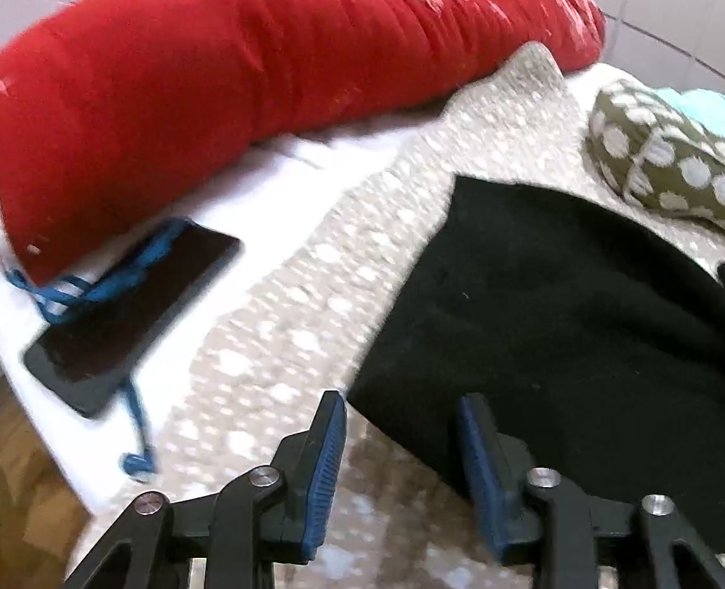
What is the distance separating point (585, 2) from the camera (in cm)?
84.5

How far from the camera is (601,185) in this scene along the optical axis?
37.6 centimetres

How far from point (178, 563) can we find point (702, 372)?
0.931 ft

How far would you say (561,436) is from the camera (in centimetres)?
16.4

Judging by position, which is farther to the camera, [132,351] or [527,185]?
[527,185]

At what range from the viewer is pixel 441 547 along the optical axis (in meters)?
0.137

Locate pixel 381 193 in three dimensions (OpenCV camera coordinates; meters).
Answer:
(0.014, -0.076, 0.291)

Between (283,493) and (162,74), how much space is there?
0.810 ft

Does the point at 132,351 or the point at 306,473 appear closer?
the point at 306,473

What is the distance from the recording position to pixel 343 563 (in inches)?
5.14

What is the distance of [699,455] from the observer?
0.145 m

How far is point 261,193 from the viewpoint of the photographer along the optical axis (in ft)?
1.015

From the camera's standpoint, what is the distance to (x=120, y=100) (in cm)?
18.5

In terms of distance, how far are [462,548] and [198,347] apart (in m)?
0.156

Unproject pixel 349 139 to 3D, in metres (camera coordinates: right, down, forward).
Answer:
(-0.016, -0.160, 0.383)

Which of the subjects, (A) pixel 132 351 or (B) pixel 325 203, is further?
(B) pixel 325 203

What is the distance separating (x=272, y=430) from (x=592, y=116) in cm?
49.7

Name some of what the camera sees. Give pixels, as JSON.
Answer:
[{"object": "blue cord", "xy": [139, 464]}]
